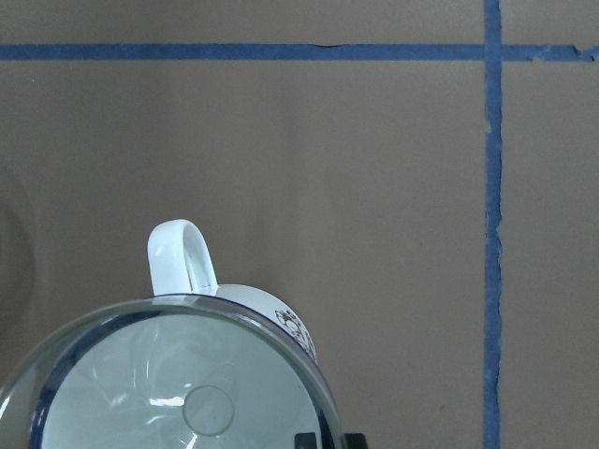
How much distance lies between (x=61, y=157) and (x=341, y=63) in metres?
0.174

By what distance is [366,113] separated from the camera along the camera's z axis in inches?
9.92

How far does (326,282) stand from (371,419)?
0.081 m

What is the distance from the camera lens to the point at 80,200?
255mm

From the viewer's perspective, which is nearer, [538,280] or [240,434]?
[240,434]

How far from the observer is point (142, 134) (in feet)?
0.839

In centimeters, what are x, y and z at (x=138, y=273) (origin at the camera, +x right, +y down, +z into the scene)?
(-9.4, 2.7, 25.2)

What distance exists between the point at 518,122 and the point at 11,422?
0.293 m

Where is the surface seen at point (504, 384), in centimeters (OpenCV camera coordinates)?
(11.5, 8.9, 24.4)

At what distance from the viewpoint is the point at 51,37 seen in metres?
0.259

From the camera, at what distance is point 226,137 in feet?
0.833

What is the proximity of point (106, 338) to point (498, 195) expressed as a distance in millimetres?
214

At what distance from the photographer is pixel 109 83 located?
0.257 metres

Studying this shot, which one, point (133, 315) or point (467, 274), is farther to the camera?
point (467, 274)

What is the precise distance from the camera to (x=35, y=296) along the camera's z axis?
9.99 inches

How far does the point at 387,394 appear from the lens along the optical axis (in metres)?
0.246

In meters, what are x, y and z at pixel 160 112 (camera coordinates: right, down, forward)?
(-0.082, -0.067, 0.256)

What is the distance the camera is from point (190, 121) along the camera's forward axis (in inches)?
10.04

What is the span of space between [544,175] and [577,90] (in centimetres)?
5.3

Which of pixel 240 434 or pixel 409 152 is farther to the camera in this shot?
pixel 409 152

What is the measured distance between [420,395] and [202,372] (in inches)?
5.17
